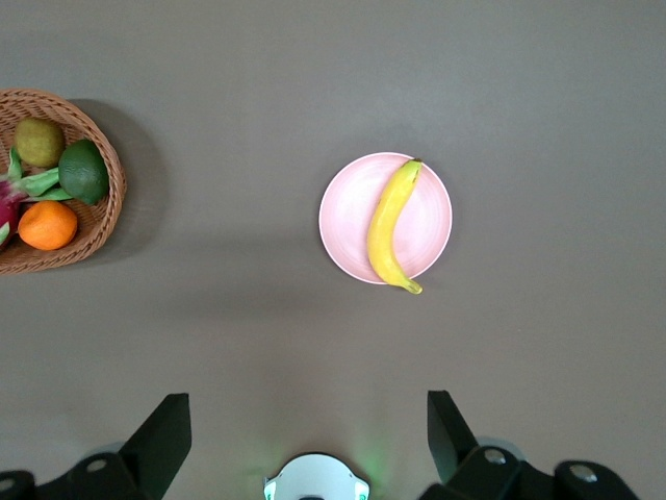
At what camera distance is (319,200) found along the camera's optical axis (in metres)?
0.625

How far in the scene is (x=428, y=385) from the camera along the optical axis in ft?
2.262

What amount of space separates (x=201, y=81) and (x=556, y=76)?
20.43 inches

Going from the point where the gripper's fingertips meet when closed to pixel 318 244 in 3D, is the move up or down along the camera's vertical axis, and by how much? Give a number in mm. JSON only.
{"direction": "up", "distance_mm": 71}

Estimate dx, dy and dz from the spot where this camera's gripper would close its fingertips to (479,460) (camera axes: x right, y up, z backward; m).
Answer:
(0.048, 0.006, 0.062)

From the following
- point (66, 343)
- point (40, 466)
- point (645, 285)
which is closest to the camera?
point (645, 285)

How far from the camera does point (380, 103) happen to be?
1.948 ft

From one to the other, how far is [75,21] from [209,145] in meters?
0.254

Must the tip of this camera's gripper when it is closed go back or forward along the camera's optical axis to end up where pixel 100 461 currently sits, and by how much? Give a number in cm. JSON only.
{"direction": "back", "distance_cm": 5.9}

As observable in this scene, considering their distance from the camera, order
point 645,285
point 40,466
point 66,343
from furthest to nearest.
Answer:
point 40,466 > point 66,343 > point 645,285

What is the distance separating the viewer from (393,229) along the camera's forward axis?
2.062 ft

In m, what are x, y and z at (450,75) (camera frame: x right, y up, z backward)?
(0.167, 0.256, -0.583)

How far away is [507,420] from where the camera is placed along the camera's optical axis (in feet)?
2.297

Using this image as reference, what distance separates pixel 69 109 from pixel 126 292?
11.36 inches

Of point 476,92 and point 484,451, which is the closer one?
point 484,451

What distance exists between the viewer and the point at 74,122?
0.564 m

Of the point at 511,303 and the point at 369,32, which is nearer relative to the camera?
the point at 369,32

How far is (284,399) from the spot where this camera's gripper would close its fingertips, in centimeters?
57.8

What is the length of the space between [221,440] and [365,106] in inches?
24.46

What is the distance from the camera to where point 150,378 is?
0.700 m

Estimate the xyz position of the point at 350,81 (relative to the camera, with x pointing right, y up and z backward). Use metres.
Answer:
(0.021, 0.249, -0.588)

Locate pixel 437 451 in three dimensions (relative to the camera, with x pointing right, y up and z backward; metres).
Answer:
(0.034, -0.067, -0.134)

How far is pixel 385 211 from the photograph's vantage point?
590 millimetres

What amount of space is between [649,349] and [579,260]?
0.669 feet

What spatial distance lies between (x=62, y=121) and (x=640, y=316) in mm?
948

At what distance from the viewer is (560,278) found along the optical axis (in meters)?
0.643

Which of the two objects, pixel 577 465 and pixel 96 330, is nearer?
pixel 577 465
